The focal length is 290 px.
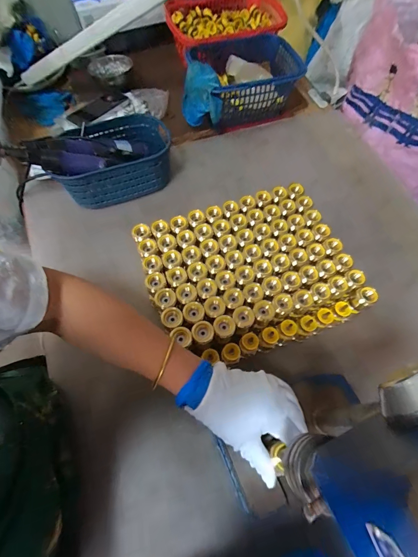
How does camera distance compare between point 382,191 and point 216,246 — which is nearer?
point 216,246

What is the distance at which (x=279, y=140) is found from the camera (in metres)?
0.66

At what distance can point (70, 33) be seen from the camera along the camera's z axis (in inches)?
27.50

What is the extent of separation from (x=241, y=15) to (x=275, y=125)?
315 mm

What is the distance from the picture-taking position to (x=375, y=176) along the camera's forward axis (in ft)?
2.04

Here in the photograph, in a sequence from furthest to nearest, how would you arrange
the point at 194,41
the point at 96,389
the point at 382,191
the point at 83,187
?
the point at 194,41 > the point at 382,191 > the point at 83,187 > the point at 96,389

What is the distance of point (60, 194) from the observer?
0.60m

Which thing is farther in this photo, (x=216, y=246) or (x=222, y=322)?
(x=216, y=246)

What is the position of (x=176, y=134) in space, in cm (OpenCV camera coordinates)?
(-7.7, -34.6, 69.8)

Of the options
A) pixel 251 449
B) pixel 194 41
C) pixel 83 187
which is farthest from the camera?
pixel 194 41

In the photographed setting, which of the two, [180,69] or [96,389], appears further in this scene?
[180,69]

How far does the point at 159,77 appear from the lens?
81.5 centimetres

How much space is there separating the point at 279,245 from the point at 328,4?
98.0 cm

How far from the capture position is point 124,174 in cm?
53.3

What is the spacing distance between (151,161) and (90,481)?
498 mm

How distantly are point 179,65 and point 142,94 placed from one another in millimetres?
182

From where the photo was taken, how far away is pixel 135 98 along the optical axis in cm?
70.8

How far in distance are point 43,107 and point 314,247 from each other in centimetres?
75.3

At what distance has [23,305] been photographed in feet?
0.87

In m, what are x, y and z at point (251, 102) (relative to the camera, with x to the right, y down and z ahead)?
(0.095, -0.390, 0.644)

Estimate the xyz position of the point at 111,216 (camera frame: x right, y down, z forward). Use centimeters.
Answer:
(-19.7, -12.5, 58.6)

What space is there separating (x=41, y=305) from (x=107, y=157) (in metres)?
0.35

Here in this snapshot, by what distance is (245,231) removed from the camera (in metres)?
0.49
